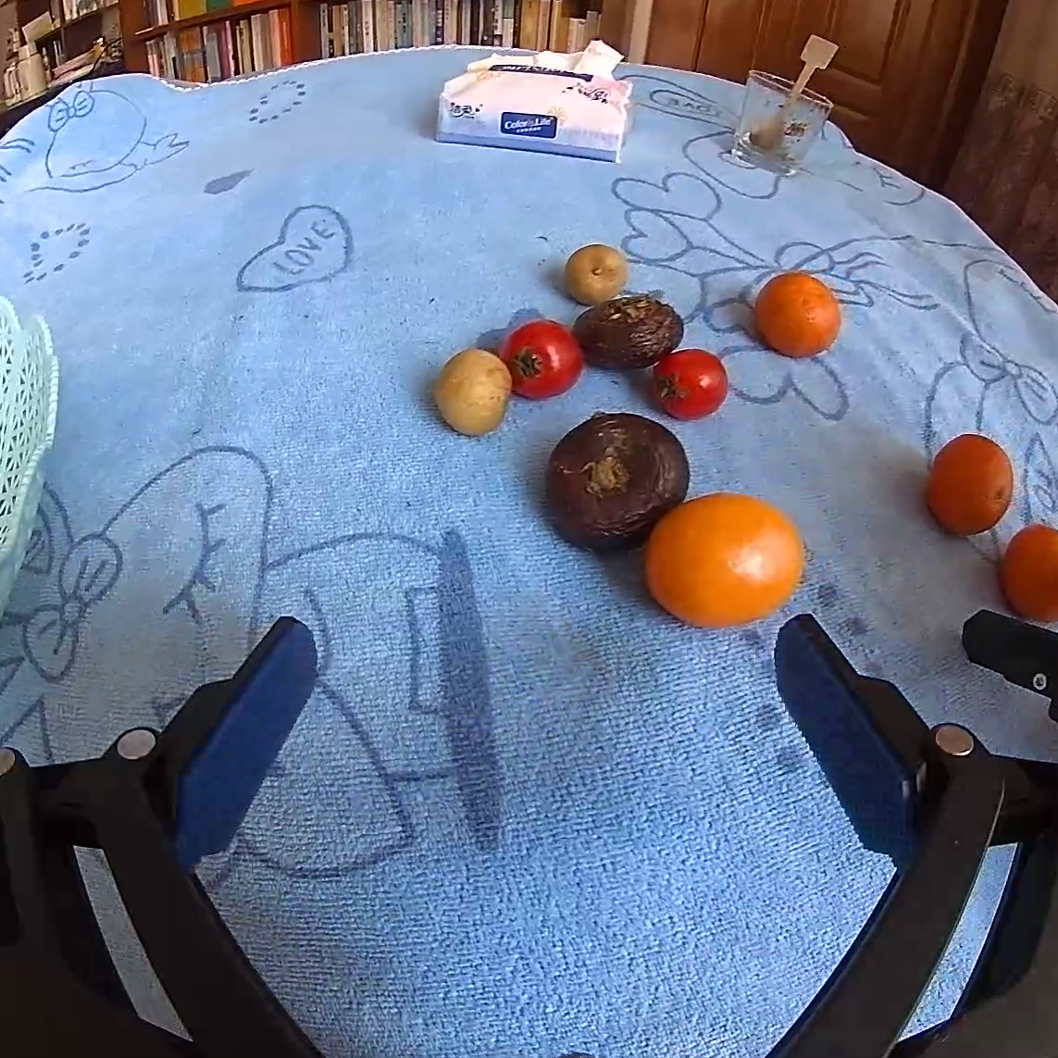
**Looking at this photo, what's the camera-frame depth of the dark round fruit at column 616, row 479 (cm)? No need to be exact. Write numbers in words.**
Sixteen centimetres

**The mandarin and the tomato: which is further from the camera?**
The mandarin

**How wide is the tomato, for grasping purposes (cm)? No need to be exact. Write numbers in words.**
Three centimetres

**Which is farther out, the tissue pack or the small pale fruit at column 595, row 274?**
The tissue pack

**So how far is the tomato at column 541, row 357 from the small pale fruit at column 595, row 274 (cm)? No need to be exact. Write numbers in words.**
Six centimetres

